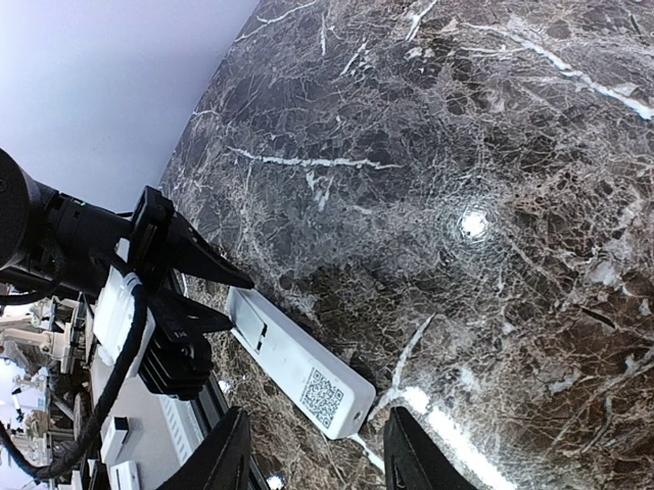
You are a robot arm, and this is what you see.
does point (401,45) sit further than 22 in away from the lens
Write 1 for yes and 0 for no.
0

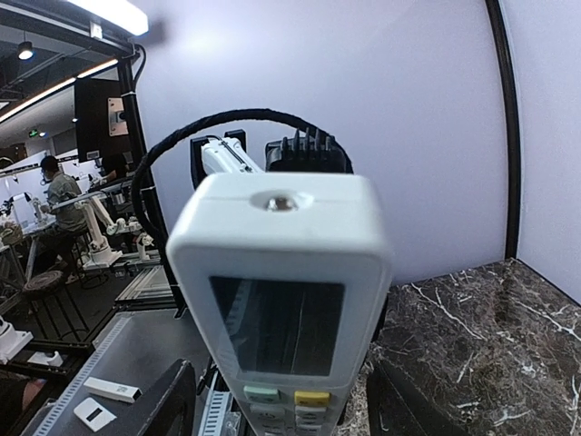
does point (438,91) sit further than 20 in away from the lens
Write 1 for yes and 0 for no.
1

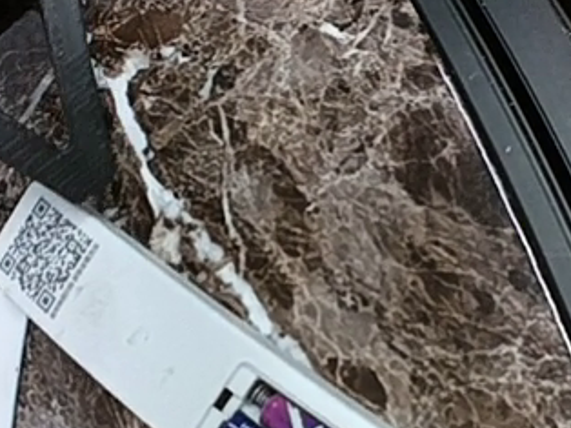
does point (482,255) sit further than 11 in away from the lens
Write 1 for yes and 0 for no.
0

